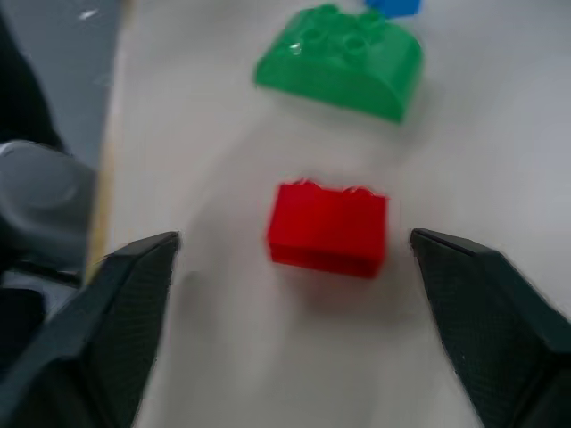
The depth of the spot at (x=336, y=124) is 127 mm.
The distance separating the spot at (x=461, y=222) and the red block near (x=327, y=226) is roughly 42 mm.
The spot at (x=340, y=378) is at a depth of 87 mm.
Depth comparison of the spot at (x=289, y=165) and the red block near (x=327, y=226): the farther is the spot at (x=289, y=165).
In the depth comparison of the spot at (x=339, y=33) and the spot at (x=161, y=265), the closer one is the spot at (x=161, y=265).
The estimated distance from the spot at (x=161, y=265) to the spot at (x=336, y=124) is 79 mm.
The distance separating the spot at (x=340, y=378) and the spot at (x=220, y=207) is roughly 60 mm.
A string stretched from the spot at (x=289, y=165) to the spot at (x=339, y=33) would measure 51 mm.
